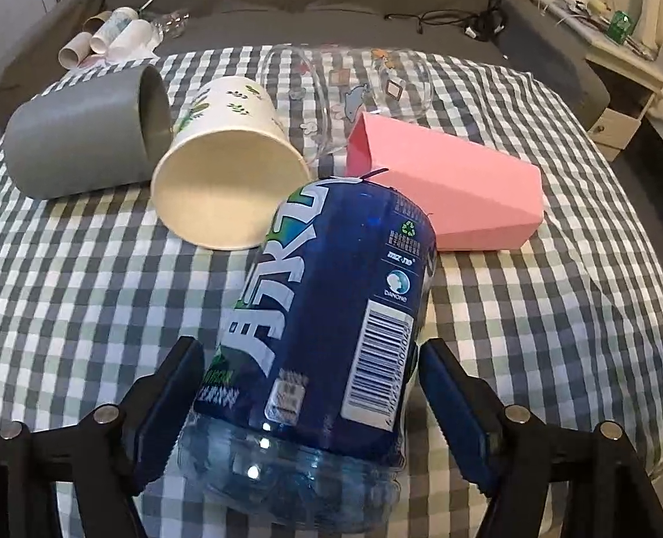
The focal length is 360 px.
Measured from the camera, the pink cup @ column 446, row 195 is 142 mm away.
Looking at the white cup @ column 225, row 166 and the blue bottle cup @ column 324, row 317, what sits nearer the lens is the blue bottle cup.
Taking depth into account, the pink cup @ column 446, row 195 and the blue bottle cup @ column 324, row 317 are 81 mm apart.
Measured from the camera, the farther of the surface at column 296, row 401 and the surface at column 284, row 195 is the surface at column 284, row 195.
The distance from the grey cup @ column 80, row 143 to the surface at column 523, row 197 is 226 mm.
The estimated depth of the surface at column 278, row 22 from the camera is 730 mm.
